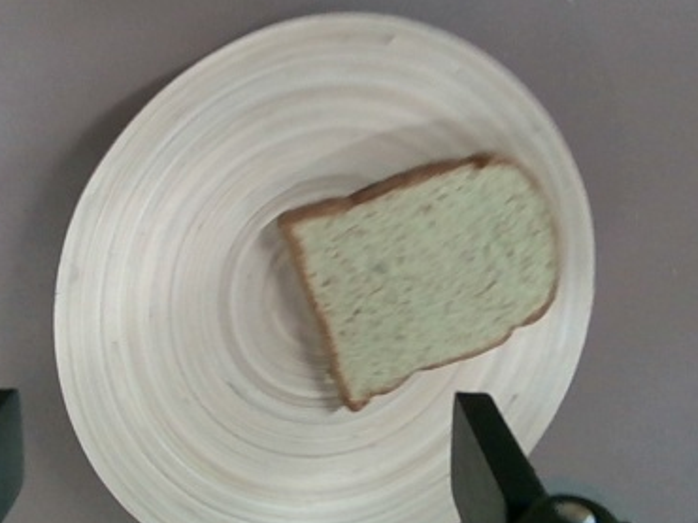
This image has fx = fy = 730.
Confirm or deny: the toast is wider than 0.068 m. Yep
